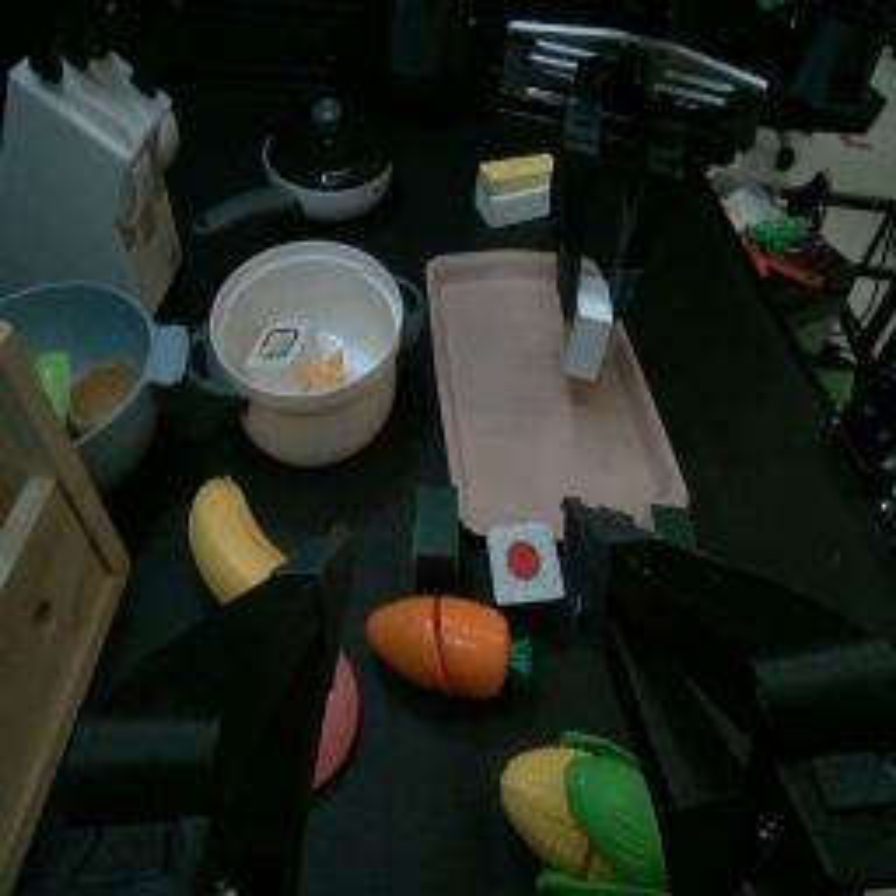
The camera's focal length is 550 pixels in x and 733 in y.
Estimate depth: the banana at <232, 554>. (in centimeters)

Roughly 29.8 cm

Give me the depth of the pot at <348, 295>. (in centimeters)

Roughly 40.7 cm

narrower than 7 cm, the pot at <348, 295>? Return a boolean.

False

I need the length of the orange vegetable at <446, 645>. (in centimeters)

Roughly 7.5 cm

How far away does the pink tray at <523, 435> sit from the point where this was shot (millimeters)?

Roughly 405 mm

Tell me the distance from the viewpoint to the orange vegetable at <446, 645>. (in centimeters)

Roughly 27.5 cm

